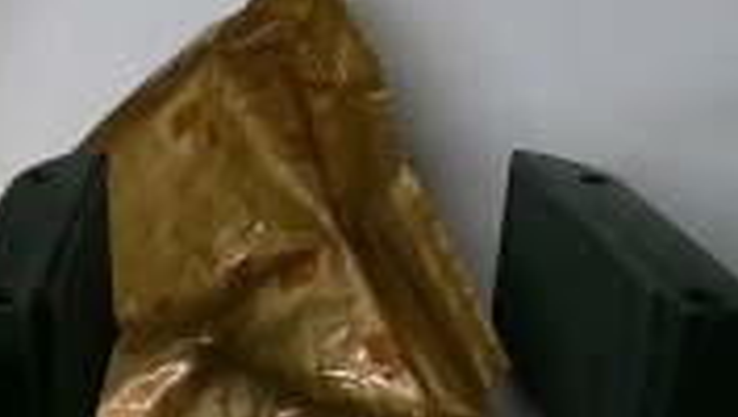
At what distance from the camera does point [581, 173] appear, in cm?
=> approximately 9.3 centimeters
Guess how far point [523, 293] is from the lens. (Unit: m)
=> approximately 0.093 meters
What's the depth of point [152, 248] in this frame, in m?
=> approximately 0.114 meters
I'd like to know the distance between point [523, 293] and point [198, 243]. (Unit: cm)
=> approximately 4.0 centimeters
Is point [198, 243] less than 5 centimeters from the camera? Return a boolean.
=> false
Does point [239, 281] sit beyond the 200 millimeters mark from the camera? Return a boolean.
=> false
